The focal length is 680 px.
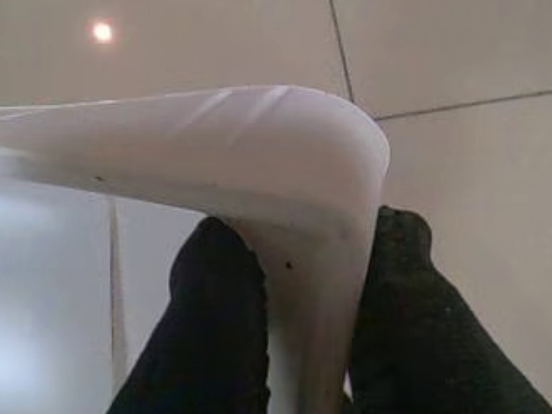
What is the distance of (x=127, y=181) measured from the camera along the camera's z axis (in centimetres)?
8.5

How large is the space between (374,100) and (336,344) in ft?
1.784

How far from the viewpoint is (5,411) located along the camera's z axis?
186 millimetres

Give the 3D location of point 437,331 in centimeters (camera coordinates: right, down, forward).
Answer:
(1.6, 1.3, 6.9)

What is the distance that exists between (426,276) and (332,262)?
0.011 meters

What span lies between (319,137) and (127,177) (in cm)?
2.5

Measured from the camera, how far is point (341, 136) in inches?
3.51

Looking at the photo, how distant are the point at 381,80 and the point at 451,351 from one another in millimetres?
567

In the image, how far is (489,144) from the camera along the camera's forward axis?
60.1cm

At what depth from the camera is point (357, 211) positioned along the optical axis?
3.13 inches

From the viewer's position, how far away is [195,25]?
2.052 ft

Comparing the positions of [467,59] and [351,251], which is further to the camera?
[467,59]

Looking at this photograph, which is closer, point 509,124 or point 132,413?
point 132,413

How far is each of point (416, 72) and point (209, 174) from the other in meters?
0.561

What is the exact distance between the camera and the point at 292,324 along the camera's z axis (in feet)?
0.282

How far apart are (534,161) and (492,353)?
1.868 ft

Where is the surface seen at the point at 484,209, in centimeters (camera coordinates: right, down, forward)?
(17.9, 0.3, 58.8)

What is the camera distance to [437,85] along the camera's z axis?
2.010ft

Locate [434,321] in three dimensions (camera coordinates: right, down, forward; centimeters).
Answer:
(1.6, 1.2, 7.0)

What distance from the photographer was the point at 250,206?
8.1 centimetres
